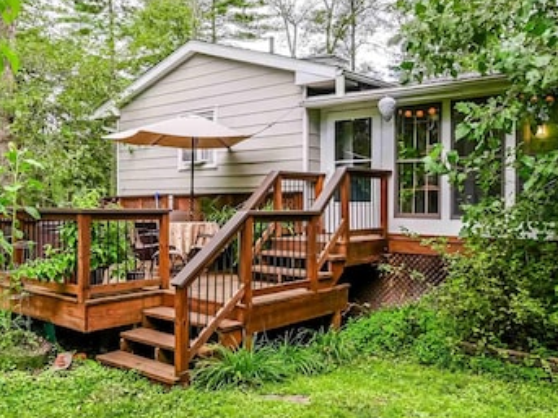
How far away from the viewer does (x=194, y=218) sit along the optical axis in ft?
26.7

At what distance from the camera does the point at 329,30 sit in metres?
18.6

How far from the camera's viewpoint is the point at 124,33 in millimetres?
13555

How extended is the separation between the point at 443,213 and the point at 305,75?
107 inches

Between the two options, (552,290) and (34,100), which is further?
(34,100)

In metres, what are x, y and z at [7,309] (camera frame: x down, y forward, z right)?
(0.99, 5.23, -2.66)

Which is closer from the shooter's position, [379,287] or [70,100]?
[379,287]

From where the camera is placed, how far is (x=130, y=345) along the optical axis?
5.09 m

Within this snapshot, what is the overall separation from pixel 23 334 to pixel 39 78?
689 cm

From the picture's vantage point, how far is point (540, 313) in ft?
16.2

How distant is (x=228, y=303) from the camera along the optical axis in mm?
4852

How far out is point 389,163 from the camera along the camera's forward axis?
752 centimetres

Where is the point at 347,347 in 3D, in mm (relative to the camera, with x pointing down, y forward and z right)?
(1396, 5492, 686)

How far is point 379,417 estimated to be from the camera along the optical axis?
12.7 feet

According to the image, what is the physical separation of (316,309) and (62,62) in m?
7.43

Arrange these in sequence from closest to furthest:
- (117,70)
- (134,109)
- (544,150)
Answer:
(544,150)
(134,109)
(117,70)

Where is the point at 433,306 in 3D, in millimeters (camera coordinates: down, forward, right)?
(1087, 6086, 1714)

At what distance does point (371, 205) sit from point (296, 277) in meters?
1.91

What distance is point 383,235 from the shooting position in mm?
7229

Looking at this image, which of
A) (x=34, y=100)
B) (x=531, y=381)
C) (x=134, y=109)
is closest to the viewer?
(x=531, y=381)

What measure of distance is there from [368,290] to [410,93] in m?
2.65

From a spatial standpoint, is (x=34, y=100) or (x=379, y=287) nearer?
(x=379, y=287)

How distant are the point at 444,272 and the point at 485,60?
2.98 metres
